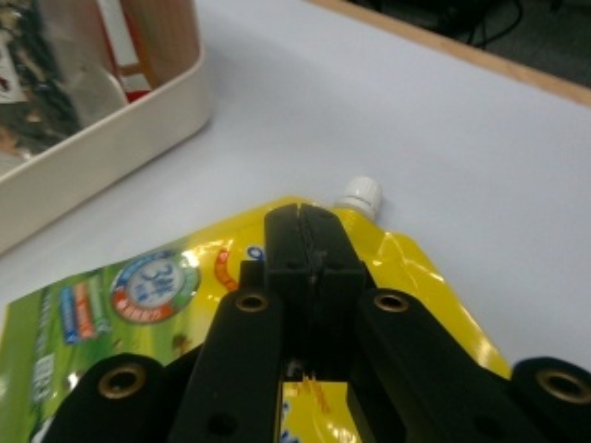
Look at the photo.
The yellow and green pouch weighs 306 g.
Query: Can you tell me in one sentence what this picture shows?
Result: A black gripper is positioned over a yellow and green pouch with a white cap, lying on a white table next to a cream container.
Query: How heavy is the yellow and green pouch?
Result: 306 g
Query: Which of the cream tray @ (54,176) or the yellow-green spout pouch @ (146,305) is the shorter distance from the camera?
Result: yellow-green spout pouch
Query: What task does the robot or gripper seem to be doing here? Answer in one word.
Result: Grasping
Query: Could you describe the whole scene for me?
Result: A black two-fingered gripper reaches in from the bottom of the view over a yellow and green pouch with a white screw cap. The pouch lies on a white tabletop, with a cream-coloured container holding packaged items at the upper left. Beyond the table's wood-coloured edge, the floor and a dark cable are visible.
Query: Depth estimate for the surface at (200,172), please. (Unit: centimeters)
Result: 25.0
